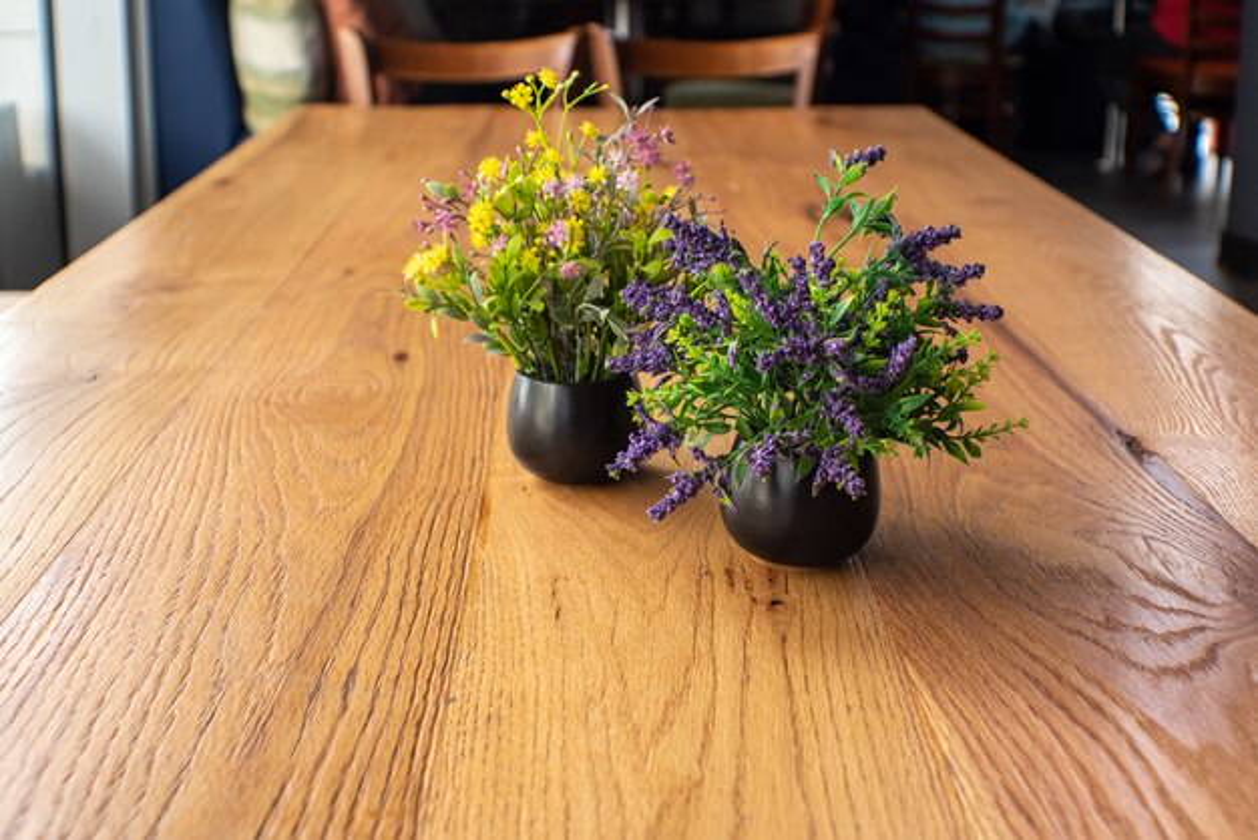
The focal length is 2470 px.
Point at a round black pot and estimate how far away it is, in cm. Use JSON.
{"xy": [802, 517], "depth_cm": 137.8}
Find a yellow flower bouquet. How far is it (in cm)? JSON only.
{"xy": [549, 236], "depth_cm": 143.2}
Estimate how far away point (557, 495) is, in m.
1.540
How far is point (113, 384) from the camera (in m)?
1.805
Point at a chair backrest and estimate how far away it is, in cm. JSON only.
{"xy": [447, 61], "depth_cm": 344.5}
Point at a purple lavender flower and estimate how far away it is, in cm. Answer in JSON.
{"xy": [672, 306], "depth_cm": 135.3}
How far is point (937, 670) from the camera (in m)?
1.302
